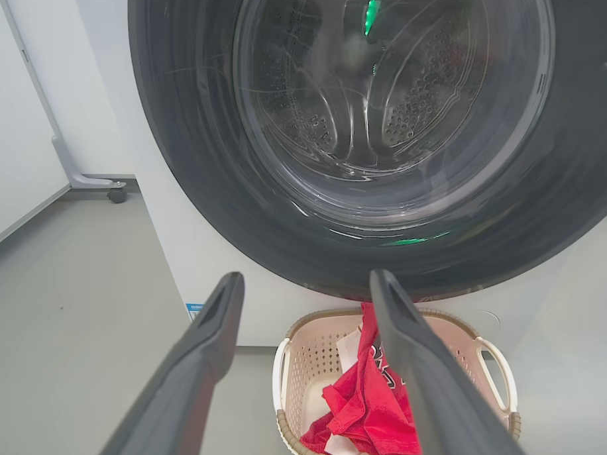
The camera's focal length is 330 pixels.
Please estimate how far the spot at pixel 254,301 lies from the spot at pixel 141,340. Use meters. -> 0.290 m.
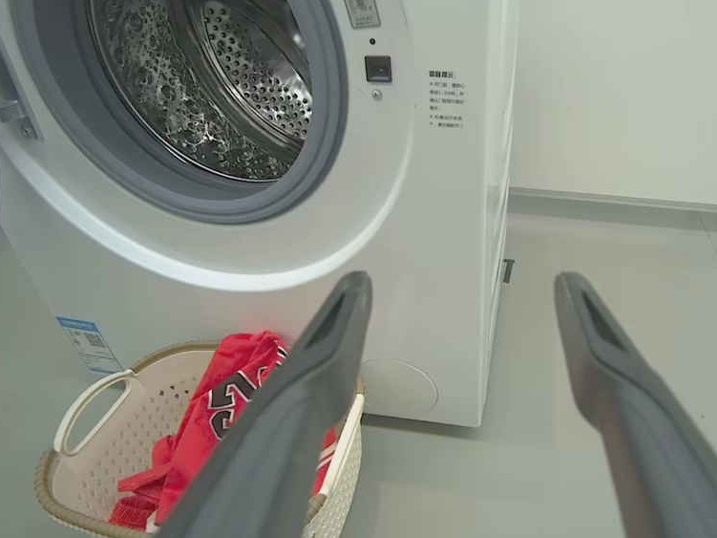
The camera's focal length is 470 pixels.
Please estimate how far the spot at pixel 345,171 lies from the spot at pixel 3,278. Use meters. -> 0.941 m.
